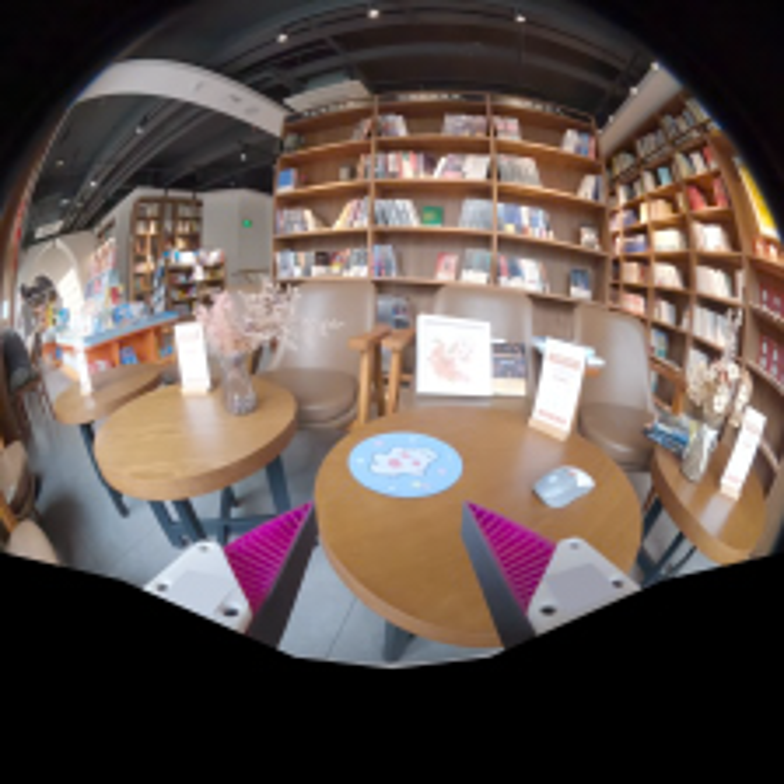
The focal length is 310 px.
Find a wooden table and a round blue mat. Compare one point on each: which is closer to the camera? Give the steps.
Wooden table: at (334, 526), depth ≈ 39.0 cm
Round blue mat: at (407, 463), depth ≈ 54.4 cm
Depths: 39.0 < 54.4
Closer to the camera: wooden table
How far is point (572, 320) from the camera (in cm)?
207.7
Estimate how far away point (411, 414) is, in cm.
73.5
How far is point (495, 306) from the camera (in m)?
1.24
